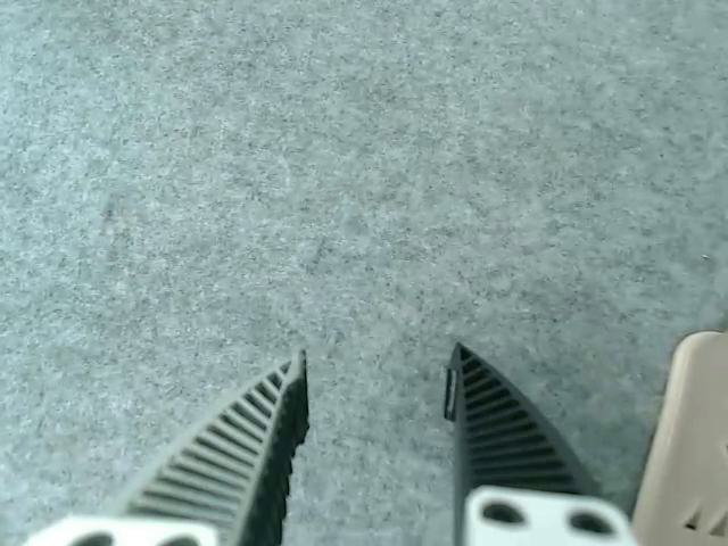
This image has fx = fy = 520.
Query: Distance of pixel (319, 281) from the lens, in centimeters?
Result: 21.8 centimeters.
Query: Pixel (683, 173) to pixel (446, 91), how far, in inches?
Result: 4.4 inches.
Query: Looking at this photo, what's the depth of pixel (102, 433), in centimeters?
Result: 20.5 centimeters.
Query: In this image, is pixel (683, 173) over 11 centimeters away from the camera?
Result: Yep.
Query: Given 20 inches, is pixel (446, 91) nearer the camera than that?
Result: Yep.
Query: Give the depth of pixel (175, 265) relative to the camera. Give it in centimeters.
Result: 21.9 centimeters.
